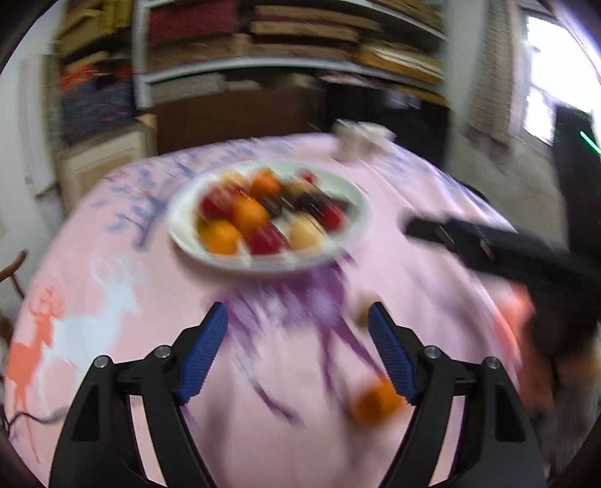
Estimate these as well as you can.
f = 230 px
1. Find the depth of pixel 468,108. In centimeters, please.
101.2 centimeters.
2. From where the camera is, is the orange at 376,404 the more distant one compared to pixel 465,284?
No.
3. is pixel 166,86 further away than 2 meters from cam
No.
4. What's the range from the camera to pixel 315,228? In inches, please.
Looks like 9.2 inches.
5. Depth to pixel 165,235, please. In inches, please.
The depth is 10.8 inches.
